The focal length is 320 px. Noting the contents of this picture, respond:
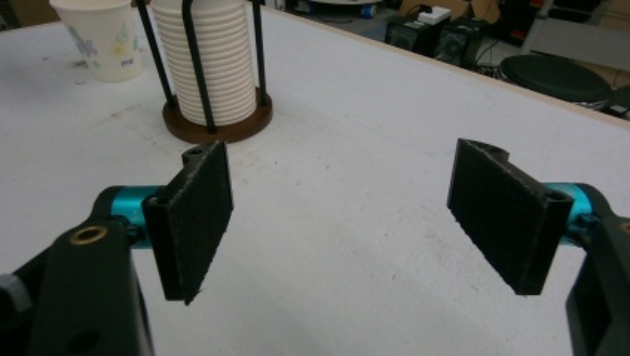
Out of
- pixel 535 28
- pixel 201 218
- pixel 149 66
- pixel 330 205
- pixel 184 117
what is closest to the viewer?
pixel 201 218

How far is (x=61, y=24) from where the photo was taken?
504 millimetres

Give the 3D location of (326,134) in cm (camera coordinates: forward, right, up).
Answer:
(31.0, 1.2, 4.3)

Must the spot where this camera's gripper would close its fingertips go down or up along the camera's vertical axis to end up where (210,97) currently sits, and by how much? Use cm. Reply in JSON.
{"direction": "up", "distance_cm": 7.7}

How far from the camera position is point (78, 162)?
26.6 centimetres

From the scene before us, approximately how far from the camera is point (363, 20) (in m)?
2.67

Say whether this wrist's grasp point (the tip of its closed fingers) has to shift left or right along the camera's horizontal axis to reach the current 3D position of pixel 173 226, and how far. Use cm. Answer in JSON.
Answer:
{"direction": "left", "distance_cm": 4.2}

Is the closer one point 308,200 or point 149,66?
point 308,200

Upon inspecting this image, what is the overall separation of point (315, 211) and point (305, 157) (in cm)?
6.3

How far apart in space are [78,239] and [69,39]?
1.774ft

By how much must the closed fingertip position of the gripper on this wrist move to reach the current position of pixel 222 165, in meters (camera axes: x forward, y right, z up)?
(-0.001, -0.041, 0.013)

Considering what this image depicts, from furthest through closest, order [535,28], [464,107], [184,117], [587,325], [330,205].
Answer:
[535,28]
[464,107]
[184,117]
[330,205]
[587,325]

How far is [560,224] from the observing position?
0.07m

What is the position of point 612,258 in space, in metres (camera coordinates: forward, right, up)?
(0.064, 0.059, -0.016)

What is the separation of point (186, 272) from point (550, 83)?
111.0cm

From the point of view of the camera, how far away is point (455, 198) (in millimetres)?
117

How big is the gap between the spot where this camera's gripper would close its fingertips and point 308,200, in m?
0.13

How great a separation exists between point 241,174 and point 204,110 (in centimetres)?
6.5

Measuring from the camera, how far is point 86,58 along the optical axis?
1.161 ft

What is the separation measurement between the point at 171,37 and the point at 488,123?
1.010 feet

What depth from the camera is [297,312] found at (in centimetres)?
18.0

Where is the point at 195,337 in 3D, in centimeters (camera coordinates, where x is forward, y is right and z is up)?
(16.8, -6.2, -8.3)

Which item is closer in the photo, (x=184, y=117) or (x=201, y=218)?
(x=201, y=218)

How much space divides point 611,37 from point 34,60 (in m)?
1.95

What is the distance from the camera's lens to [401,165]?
27.9 centimetres

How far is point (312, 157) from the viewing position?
0.28 m

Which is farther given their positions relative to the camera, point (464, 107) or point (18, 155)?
point (464, 107)
